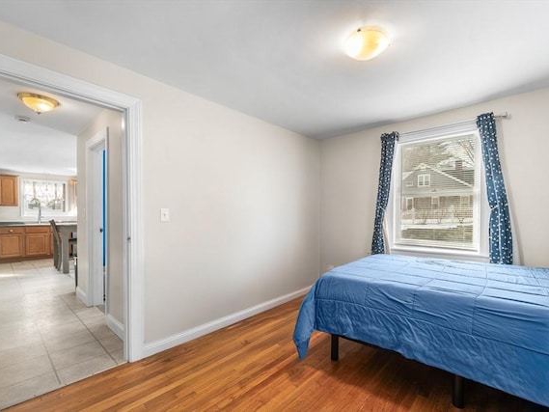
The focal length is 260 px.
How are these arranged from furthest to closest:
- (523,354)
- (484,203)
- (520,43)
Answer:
1. (484,203)
2. (520,43)
3. (523,354)

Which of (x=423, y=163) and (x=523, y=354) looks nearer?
(x=523, y=354)

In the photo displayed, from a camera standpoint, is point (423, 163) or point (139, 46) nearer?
point (139, 46)

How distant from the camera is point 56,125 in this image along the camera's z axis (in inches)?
145

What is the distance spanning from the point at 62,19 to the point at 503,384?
3.33 m

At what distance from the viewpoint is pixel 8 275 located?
5335 millimetres

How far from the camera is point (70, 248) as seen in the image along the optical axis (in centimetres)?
610

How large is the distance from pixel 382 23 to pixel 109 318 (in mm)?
3637

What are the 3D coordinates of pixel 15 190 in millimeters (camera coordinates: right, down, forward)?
(-6837, -411, 7228)

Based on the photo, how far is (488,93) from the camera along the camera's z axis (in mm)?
2449

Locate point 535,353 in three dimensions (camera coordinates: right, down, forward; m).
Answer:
(1.37, 0.77, 1.27)

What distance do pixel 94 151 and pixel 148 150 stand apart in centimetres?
181

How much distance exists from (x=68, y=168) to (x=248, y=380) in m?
7.47

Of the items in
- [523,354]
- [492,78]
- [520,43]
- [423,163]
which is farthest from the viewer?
[423,163]

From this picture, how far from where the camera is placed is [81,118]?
332 centimetres

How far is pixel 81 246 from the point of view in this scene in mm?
3846

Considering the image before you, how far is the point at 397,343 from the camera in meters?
1.72

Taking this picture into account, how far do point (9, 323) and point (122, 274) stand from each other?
1.61 meters

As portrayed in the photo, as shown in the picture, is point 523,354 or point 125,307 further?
point 125,307

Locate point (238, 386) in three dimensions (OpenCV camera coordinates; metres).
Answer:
(-0.25, 1.29, 1.86)

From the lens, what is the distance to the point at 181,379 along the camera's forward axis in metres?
1.96

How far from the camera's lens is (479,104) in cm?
270

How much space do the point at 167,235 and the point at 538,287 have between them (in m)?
2.92
